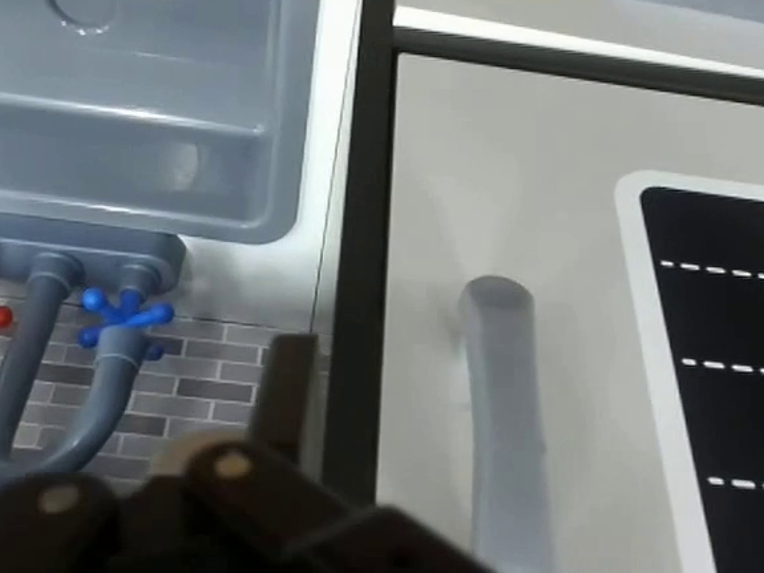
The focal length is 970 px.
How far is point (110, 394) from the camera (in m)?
0.433
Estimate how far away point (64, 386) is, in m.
0.537
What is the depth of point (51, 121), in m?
0.563
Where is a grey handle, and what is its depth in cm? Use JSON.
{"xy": [510, 483], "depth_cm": 21.1}
